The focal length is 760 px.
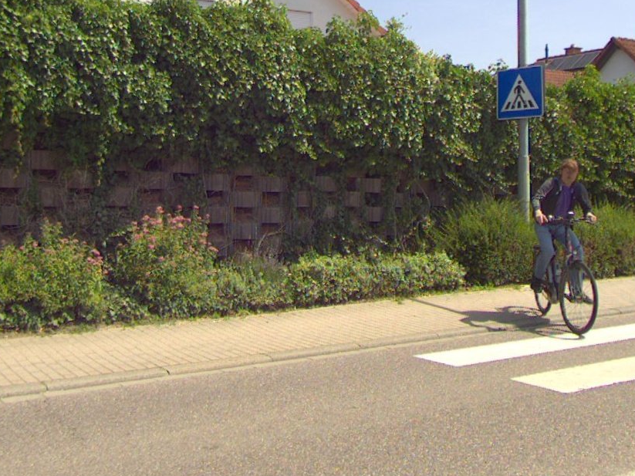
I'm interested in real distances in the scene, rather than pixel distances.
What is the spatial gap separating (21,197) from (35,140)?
652 mm

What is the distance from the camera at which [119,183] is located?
29.0 ft

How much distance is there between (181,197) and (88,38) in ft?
7.57

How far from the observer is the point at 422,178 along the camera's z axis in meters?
12.0

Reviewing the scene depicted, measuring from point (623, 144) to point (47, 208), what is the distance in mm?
10388

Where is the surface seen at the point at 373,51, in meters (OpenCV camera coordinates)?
(0.74, -2.46, 10.44)

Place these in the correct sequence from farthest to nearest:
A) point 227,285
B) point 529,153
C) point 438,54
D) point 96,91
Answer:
point 529,153 → point 438,54 → point 227,285 → point 96,91

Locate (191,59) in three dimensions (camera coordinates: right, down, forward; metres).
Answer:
(-1.46, -1.98, 8.58)

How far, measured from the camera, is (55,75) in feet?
25.3

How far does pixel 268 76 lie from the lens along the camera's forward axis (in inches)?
363

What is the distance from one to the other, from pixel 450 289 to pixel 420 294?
68cm

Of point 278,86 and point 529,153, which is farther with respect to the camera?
point 529,153

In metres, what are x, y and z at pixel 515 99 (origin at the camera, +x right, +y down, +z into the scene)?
(2.97, -2.05, 11.93)

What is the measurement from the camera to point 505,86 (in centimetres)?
1203

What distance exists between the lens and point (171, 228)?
8.35 meters

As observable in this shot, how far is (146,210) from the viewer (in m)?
8.59

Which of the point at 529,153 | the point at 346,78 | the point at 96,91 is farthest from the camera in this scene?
the point at 529,153

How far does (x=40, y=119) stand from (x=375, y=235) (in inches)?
207

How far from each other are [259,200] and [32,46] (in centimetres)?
373

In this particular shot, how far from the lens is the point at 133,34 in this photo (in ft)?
27.9

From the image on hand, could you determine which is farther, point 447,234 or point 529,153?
point 529,153

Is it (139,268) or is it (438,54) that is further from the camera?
(438,54)

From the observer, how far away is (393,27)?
11.0 meters
